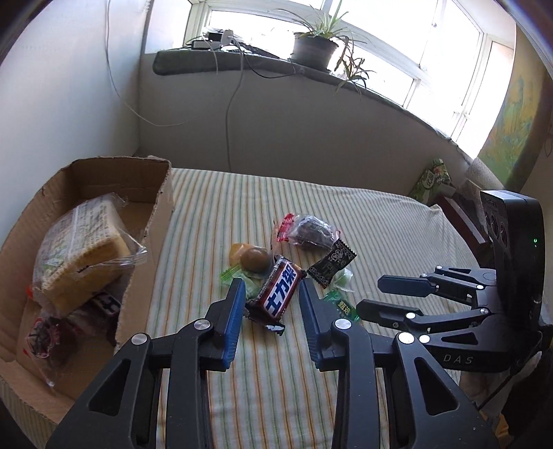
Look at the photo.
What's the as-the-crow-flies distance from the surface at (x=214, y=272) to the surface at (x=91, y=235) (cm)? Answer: 12.0cm
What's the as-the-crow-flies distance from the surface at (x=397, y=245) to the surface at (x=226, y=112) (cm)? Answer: 54.6cm
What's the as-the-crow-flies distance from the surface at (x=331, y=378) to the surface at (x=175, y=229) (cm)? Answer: 21.8cm
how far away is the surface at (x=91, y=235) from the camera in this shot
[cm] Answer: 10.3cm
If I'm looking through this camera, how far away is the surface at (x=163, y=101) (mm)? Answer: 475mm
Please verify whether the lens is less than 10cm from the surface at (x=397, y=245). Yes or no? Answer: no
